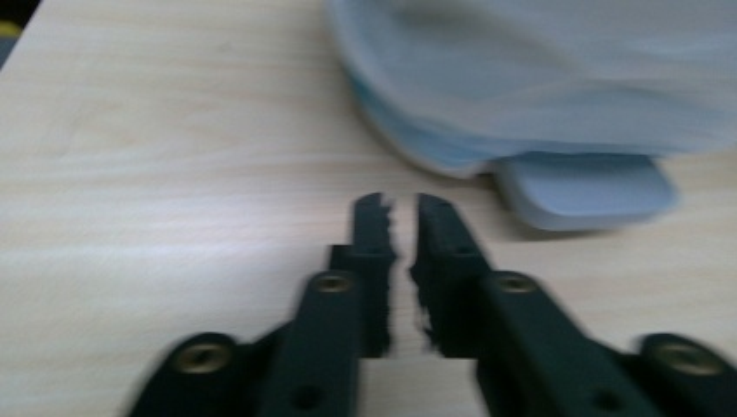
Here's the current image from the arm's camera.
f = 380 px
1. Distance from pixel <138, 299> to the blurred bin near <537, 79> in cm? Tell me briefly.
I get 14.6 cm.
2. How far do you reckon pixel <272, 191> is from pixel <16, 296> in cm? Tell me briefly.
About 9.0 cm, straight-line.
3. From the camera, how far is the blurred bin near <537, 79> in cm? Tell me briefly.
11.1 cm or so.
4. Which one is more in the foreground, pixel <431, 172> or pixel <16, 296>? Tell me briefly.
pixel <16, 296>
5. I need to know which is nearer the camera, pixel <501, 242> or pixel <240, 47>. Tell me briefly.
Pixel <501, 242> is in front.
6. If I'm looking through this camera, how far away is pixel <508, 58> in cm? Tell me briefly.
Depth: 11.0 cm.
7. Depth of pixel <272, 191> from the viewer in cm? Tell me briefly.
Looks like 16.0 cm.
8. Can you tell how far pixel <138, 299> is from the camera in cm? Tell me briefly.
12.6 cm from the camera.
